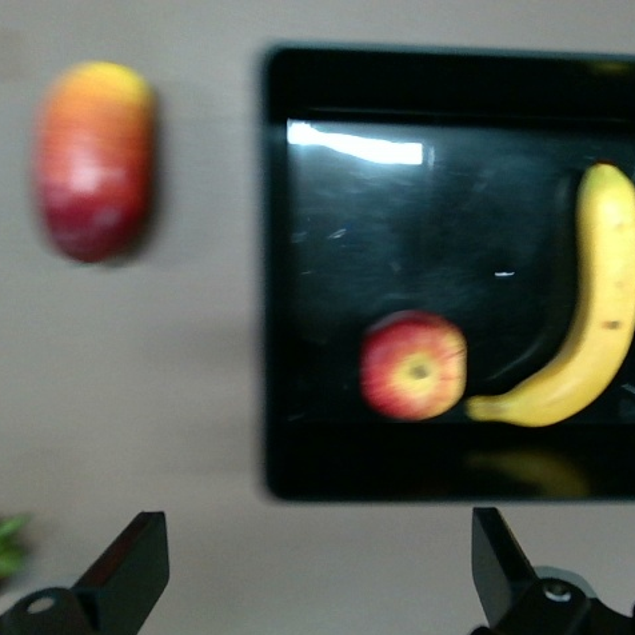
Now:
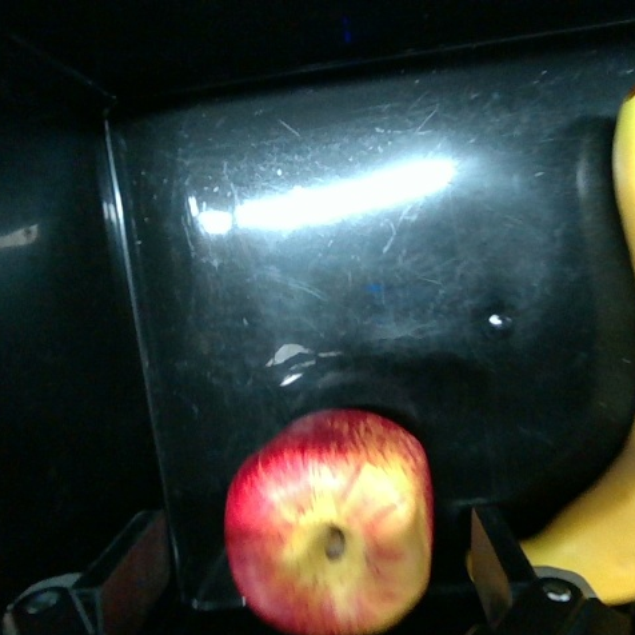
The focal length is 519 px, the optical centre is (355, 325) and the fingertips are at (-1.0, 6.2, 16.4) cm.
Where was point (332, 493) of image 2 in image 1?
[426, 346]
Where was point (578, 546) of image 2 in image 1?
[526, 396]
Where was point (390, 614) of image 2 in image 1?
[441, 408]
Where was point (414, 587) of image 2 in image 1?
[454, 396]
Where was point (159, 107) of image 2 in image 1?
[321, 117]
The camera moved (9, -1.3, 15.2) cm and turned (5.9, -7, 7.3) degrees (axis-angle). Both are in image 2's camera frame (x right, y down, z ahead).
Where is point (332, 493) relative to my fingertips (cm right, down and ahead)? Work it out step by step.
Same point in image 1: (426, 346)
Lens distortion: small
Without the rotation = (426, 346) rotated by (-5.9, 7, -7.3) degrees = (499, 387)
Shift in x = 499 - 332 = 167 px
Pixels from centre = 499 - 355 = 144 px
Depth = (focal length * move right - pixels from centre * move ahead) / shift = (519 * 9 - 144 * 15.2) / 167 = (4671 - 2188.8) / 167 = 2482.2 / 167 = 14.9 cm
Right of the camera = (x - centre x) * depth / focal length = (332 - 355) * 14.9 / 519 = -0.7 cm
Down from the camera = (y - centre y) * depth / focal length = (493 - 325) * 14.9 / 519 = 4.8 cm
Offset = (right, down, depth) - fingertips = (-0.7, 4.8, 14.9) - (-1.0, 6.2, 16.4) = (0.3, -1.4, -1.5) cm
Would the fingertips close on that exact spot? maybe
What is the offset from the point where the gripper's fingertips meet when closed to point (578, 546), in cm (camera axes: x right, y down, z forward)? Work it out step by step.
Same point in image 1: (526, 396)
Lens distortion: small
Without the rotation = (526, 396) rotated by (-5.9, 7, -7.3) degrees = (615, 428)
Shift in y = 428 - 546 = -118 px
Pixels from centre = 428 - 325 = 103 px
Depth = (focal length * move down - pixels from centre * move ahead) / shift = (519 * (-1.3) - 103 * 15.2) / (-118) = (-674.7 - 1565.6) / (-118) = -2240.3 / (-118) = 19.0 cm
Right of the camera: about 8.3 cm
Down from the camera: about 8.2 cm
Offset = (right, down, depth) - fingertips = (8.3, 8.2, 19.0) - (-1.0, 6.2, 16.4) = (9.3, 2.0, 2.6) cm
Would the fingertips close on that exact spot? no
